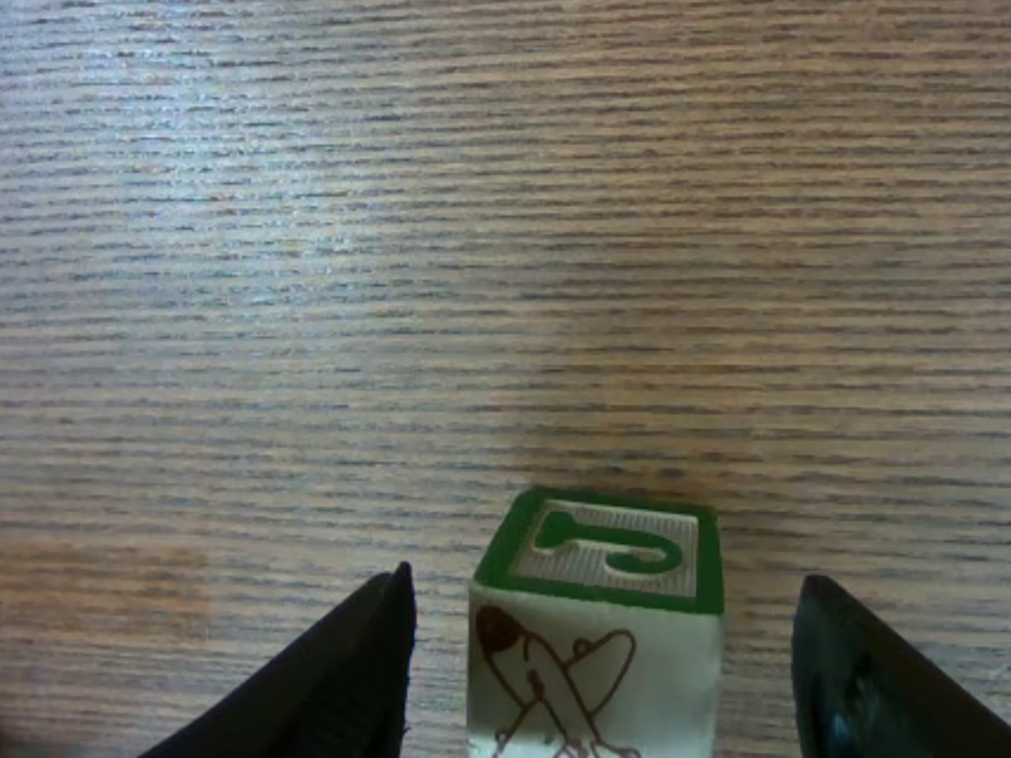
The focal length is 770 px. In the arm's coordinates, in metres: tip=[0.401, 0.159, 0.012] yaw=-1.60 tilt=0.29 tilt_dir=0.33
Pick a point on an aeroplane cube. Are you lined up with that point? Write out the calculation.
Aeroplane cube: pixel (597, 605)
Spot straight below the gripper: (602, 611)
Gap right in the image ≈ 0.000 m
Gap up in the image ≈ 0.005 m
Image right, in the arm's axes = (cos(yaw), sin(yaw)) = (cos(-1.60), sin(-1.60)) = (-0.029, -1.000)
Image up, in the arm's axes = (-sin(yaw), cos(yaw)) = (1.000, -0.029)
Move = gap right * image right + gap up * image up = 0.000 * (-0.029, -1.000) + 0.005 * (1.000, -0.029) = (0.005, 0.000) m
Goal = tip + move = (0.401, 0.159) + (0.005, 0.000) = (0.406, 0.159) m
Length of the move = sqrt(0.005^2 + 0.000^2) = 0.005 m
Lined up (within 0.02 m)? 0.005 < 0.02, so yes
